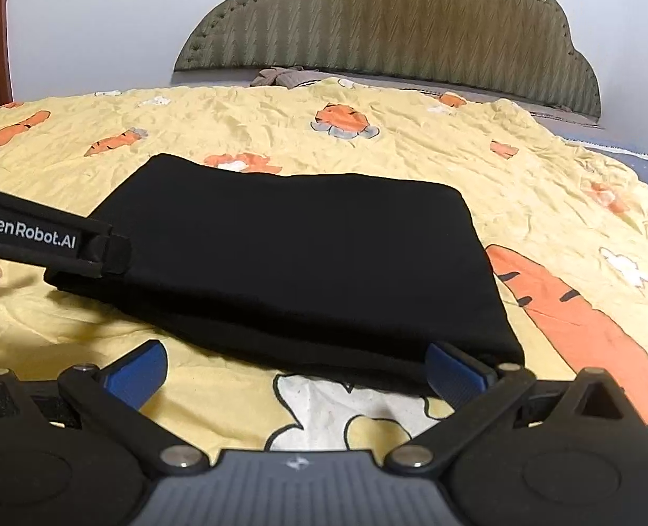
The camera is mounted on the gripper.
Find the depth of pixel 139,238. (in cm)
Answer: 22.3cm, roughly.
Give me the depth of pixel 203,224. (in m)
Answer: I'd estimate 0.245m.
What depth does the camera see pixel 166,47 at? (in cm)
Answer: Its depth is about 120.5cm.
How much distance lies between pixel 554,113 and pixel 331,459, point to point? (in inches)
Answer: The distance is about 73.2in.
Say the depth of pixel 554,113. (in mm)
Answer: Depth: 1433mm.
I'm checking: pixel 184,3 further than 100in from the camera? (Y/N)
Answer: N
